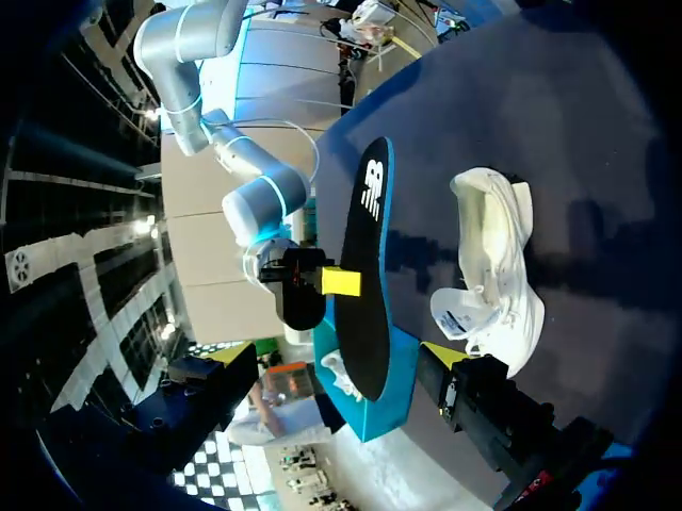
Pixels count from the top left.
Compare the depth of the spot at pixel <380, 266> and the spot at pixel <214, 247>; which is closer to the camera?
spot at pixel <380, 266>

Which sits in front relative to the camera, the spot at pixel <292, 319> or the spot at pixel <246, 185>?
spot at pixel <292, 319>

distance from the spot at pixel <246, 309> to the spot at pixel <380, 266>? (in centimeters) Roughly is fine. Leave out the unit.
251

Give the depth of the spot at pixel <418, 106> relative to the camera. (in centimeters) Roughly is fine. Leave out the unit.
37

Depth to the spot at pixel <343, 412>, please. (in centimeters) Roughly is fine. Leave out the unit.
57

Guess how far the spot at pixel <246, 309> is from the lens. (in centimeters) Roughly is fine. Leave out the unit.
237

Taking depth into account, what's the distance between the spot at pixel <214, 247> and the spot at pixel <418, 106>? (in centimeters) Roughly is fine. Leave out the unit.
217

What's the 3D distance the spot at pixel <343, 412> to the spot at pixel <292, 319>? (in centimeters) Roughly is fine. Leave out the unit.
48

